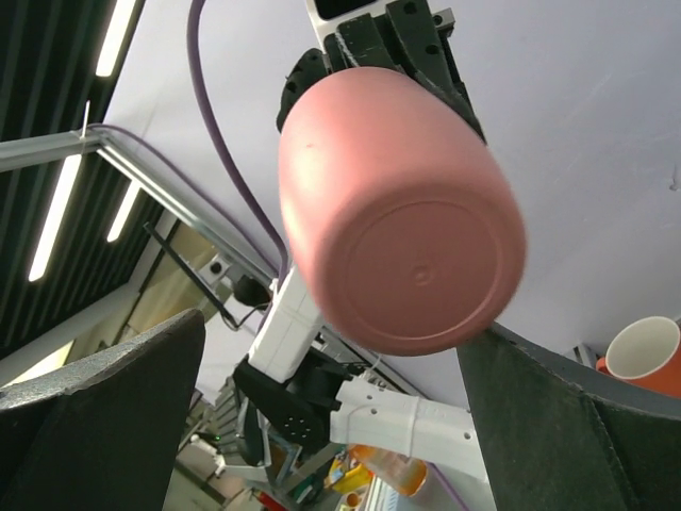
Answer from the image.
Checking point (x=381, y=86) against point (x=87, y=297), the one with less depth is point (x=381, y=86).
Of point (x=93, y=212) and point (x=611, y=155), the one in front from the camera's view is point (x=611, y=155).
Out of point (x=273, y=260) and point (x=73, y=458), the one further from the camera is point (x=273, y=260).
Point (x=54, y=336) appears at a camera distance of 3719 mm.
